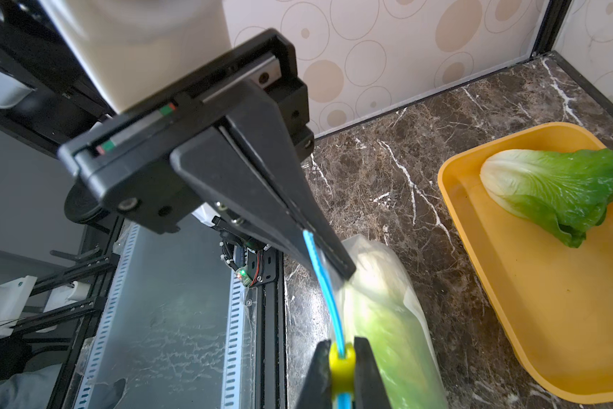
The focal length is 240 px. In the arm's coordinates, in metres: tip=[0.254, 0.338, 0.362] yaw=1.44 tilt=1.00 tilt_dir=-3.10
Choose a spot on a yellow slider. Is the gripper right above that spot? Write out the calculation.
Yellow slider: at (342, 369)
Spot straight below the gripper: (343, 352)
Gap right in the image ≈ 0.005 m
Gap up in the image ≈ -0.005 m
Image right, in the arm's axes = (cos(yaw), sin(yaw)) = (cos(1.44), sin(1.44)) = (0.130, 0.991)
Image up, in the arm's axes = (-sin(yaw), cos(yaw)) = (-0.991, 0.130)
Move = gap right * image right + gap up * image up = 0.005 * (0.130, 0.991) + (-0.005) * (-0.991, 0.130) = (0.006, 0.004) m
Goal = tip + move = (0.254, 0.338) + (0.006, 0.004) = (0.260, 0.342) m
Length of the move = sqrt(0.006^2 + 0.004^2) = 0.007 m
Lined up (within 0.02 m)? 0.007 < 0.02, so yes
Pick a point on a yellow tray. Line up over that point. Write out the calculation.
Yellow tray: at (596, 337)
Spot straight below the gripper: (343, 352)
Gap right in the image ≈ 0.271 m
Gap up in the image ≈ 0.028 m
Image right, in the arm's axes = (cos(yaw), sin(yaw)) = (cos(1.44), sin(1.44)) = (0.130, 0.991)
Image up, in the arm's axes = (-sin(yaw), cos(yaw)) = (-0.991, 0.130)
Move = gap right * image right + gap up * image up = 0.271 * (0.130, 0.991) + 0.028 * (-0.991, 0.130) = (0.007, 0.272) m
Goal = tip + move = (0.254, 0.338) + (0.007, 0.272) = (0.261, 0.610) m
Length of the move = sqrt(0.007^2 + 0.272^2) = 0.272 m
Lined up already (within 0.02 m)? 0.272 >= 0.02, so no
